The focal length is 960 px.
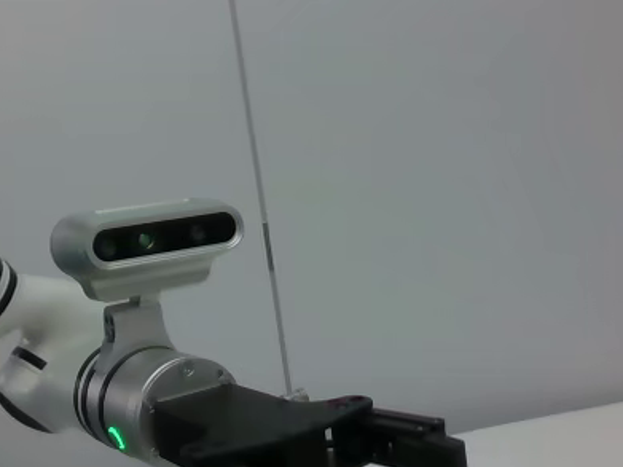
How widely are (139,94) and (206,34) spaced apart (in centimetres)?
7.8

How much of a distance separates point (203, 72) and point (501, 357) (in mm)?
373

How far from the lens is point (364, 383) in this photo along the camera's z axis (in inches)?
34.26

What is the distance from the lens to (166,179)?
32.42 inches

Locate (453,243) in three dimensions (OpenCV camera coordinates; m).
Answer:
(0.128, 0.009, 0.879)

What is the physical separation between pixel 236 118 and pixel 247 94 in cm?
2.3

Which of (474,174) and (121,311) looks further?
(474,174)

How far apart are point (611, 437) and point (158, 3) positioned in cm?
52.9

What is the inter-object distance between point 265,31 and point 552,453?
0.429m

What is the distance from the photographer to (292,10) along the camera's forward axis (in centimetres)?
83.7

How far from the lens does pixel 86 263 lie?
42.8 centimetres

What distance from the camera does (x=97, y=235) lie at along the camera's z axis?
1.399 feet

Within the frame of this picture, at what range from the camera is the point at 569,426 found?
2.854 ft

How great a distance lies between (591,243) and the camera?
0.904 m

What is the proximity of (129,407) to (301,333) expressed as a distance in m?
0.433

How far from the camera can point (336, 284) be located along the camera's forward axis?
86.0cm

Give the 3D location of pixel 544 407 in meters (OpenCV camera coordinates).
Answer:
(0.214, 0.160, 0.905)

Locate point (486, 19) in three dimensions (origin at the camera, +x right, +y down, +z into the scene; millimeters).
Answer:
(157, -192, 872)

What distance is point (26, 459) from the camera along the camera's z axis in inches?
31.98

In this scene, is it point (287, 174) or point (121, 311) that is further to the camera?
point (287, 174)

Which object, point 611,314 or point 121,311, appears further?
point 611,314
